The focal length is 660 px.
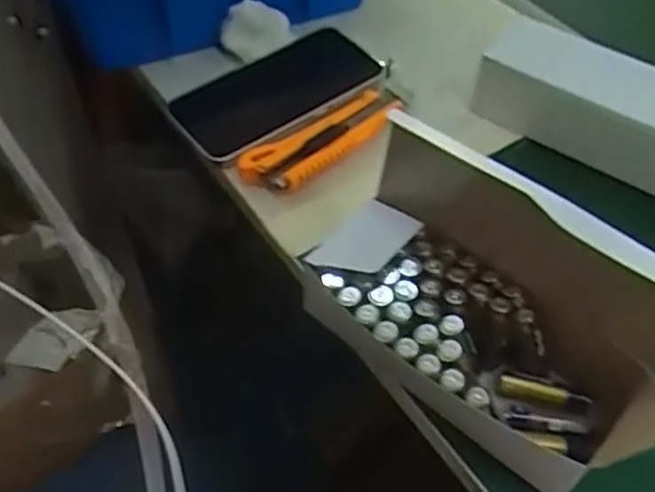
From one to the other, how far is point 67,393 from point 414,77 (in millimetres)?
375

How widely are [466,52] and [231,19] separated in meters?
0.197

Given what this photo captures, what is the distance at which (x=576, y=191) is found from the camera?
0.483 metres

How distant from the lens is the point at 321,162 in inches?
17.99

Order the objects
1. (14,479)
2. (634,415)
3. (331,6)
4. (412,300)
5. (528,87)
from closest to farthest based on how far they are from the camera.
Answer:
(634,415)
(412,300)
(528,87)
(14,479)
(331,6)

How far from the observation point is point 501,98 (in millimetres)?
471

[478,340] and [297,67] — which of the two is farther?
[297,67]

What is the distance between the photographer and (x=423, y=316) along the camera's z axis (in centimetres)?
34.2

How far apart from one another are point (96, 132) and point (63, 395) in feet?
1.066

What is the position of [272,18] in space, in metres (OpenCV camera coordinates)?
(-0.042, -0.177, 0.513)

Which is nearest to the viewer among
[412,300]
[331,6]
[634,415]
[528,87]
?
[634,415]

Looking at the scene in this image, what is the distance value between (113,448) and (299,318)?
53.2 cm

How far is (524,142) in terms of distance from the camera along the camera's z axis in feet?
1.565

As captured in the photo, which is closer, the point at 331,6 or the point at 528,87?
the point at 528,87

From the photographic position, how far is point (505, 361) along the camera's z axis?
372 millimetres

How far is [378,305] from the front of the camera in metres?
0.344

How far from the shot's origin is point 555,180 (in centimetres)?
48.6

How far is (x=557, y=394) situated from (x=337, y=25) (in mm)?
328

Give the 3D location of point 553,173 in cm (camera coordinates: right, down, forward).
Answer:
(16.5, -5.3, 48.4)

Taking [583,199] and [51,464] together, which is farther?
[51,464]

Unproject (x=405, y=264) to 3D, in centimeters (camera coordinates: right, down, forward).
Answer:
(4.2, 1.0, 35.9)

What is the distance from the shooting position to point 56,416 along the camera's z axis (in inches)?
20.57

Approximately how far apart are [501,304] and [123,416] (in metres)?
0.344
